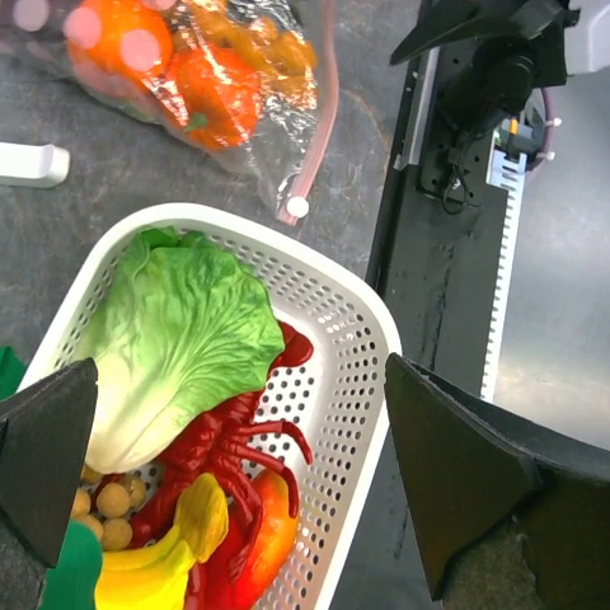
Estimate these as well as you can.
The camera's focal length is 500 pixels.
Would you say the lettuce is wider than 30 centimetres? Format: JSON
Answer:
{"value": false}
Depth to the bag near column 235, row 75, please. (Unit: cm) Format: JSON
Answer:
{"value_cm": 36.7}
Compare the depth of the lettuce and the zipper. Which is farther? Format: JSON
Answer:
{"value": "zipper"}
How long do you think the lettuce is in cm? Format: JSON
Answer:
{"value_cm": 16.5}
